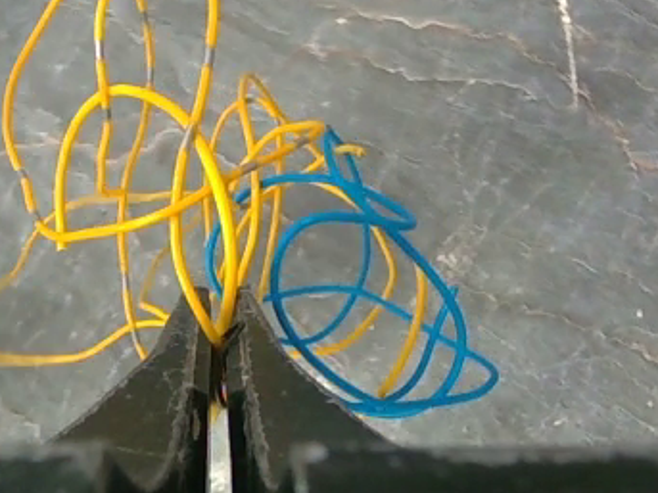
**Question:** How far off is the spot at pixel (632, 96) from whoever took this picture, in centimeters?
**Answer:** Approximately 27.8 centimeters.

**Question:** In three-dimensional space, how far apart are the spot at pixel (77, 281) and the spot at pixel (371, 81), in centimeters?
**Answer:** Estimated: 16.4 centimeters.

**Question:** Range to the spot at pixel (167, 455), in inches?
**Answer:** Depth: 3.0 inches.

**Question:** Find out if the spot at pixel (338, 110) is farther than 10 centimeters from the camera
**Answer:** yes

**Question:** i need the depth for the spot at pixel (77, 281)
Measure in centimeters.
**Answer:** Roughly 34.5 centimeters.

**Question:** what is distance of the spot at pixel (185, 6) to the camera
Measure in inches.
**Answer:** It's roughly 13.7 inches from the lens.

